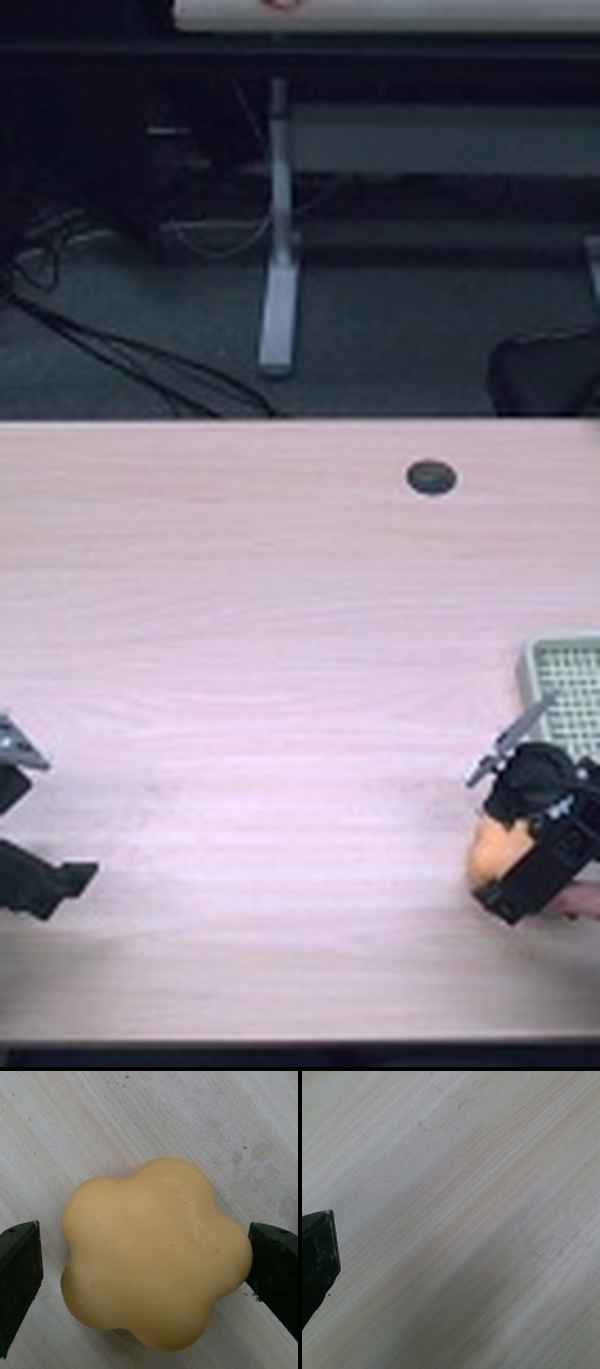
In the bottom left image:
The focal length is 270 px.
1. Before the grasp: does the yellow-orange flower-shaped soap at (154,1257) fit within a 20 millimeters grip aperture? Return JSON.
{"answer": false}
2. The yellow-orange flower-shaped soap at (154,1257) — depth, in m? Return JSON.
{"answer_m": 0.075}
